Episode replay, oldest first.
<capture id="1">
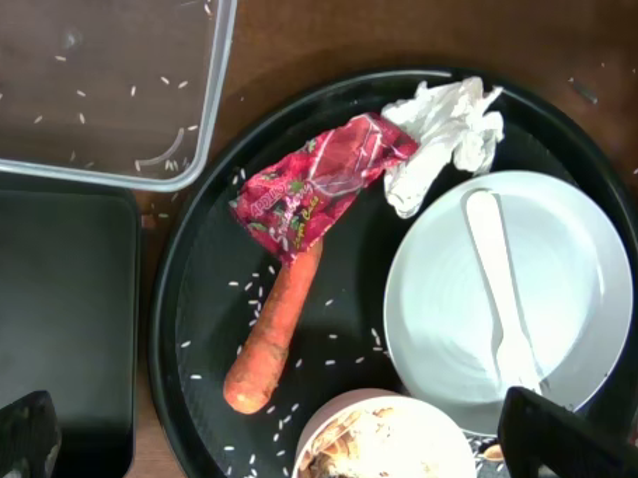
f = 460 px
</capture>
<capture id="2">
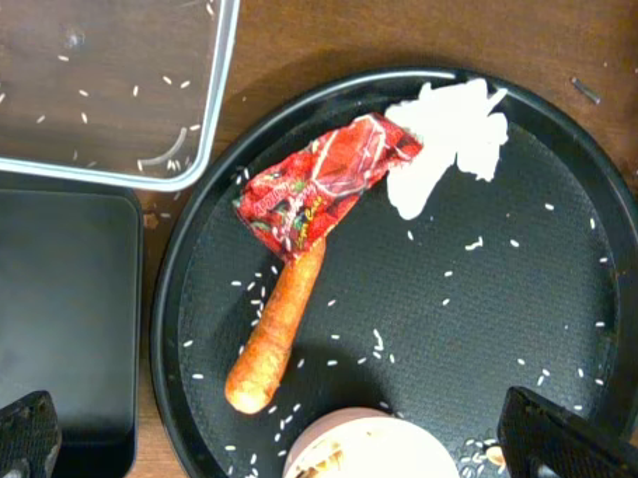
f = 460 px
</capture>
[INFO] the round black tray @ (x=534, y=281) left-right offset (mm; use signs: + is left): -188
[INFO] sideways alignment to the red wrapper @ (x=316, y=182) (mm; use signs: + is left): -22
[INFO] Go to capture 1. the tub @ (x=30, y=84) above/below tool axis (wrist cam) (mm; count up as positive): 42
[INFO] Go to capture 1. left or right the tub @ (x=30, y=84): left
